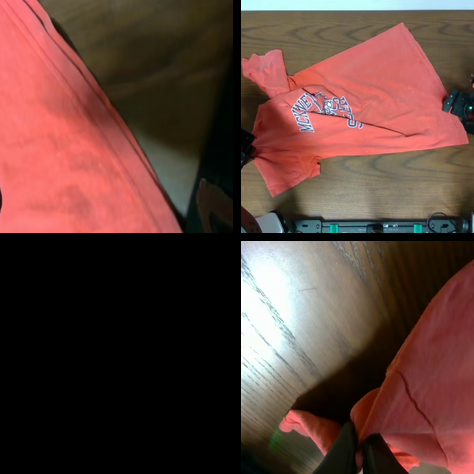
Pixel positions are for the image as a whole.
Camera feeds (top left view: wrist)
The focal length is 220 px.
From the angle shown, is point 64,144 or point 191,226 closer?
point 191,226

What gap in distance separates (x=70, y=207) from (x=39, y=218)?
0.029 m

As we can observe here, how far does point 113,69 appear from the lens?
162 mm

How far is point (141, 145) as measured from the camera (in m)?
0.156

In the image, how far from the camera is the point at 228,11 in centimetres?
14.6

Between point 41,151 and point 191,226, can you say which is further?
point 41,151

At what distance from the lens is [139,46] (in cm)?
15.8

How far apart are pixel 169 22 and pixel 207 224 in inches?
4.97

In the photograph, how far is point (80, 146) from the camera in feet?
0.542

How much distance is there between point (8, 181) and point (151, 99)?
0.136 m

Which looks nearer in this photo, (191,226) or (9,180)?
(191,226)

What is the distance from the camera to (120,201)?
157 millimetres

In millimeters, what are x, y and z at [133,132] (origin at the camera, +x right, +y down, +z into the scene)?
(12, 11, 157)

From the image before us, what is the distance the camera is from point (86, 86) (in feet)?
0.545

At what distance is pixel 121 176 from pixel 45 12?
0.145 meters

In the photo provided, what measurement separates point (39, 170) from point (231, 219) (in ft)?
0.459

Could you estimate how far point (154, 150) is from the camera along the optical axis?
15.4 centimetres

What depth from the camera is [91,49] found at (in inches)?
6.54

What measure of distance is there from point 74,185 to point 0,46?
13.7 cm

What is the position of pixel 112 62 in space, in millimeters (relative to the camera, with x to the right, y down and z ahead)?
(-3, -40, 162)

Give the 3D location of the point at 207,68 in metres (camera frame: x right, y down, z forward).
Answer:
(0.059, -0.032, 0.148)
